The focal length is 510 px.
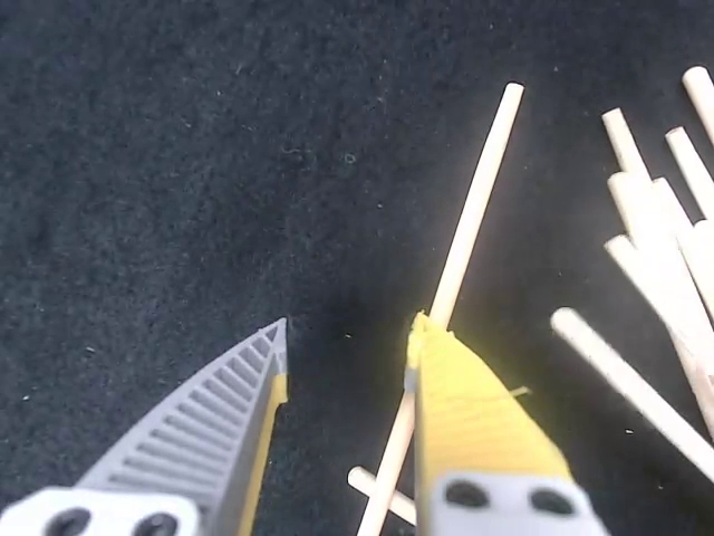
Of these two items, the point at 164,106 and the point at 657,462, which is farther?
the point at 657,462

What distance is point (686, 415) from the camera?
0.510 feet

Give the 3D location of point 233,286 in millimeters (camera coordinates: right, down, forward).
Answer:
(-31, 7, 141)

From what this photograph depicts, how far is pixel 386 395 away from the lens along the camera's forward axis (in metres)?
0.148

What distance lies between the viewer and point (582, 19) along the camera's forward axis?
141mm

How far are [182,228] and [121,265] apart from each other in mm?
19

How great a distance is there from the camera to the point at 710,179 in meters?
0.147

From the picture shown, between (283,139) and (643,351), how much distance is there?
0.122 metres

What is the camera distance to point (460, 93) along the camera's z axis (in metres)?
0.140

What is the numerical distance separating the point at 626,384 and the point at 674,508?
0.046 metres

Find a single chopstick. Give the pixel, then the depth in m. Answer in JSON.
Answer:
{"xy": [469, 213], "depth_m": 0.142}

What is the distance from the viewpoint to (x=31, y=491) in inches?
5.65

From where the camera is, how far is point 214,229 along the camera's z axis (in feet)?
0.455

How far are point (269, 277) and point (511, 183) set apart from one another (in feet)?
0.240

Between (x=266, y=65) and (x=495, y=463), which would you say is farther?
(x=266, y=65)

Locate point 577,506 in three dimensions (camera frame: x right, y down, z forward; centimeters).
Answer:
(3.5, 3.7, 7.7)

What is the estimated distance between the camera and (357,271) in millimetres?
143

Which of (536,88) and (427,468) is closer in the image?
(427,468)
